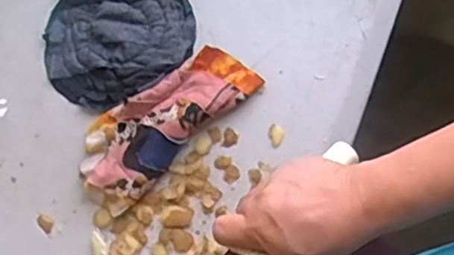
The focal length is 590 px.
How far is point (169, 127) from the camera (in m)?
0.534
